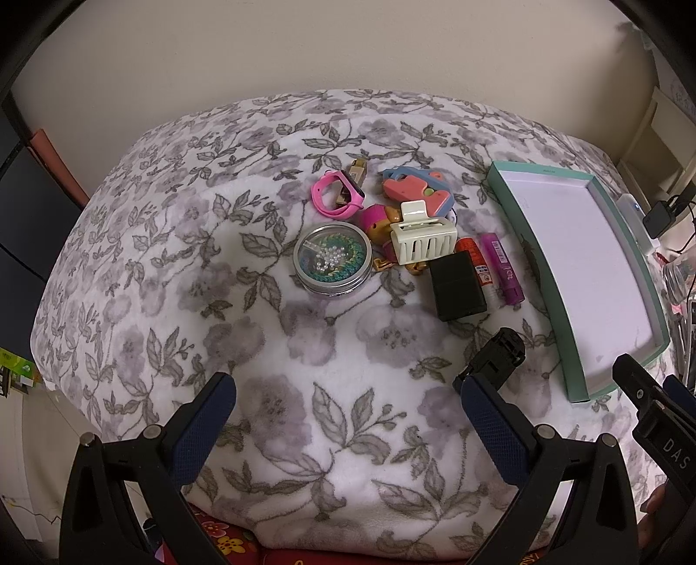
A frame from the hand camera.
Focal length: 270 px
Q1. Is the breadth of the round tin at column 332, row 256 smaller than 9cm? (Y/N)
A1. Y.

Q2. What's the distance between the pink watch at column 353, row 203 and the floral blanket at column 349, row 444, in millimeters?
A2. 218mm.

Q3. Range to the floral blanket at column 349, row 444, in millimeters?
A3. 190mm.

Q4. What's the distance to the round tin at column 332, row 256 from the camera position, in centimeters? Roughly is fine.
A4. 23cm.

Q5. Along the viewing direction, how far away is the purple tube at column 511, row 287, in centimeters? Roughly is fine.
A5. 22cm.

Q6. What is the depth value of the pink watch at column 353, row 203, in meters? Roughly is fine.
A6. 0.25m.

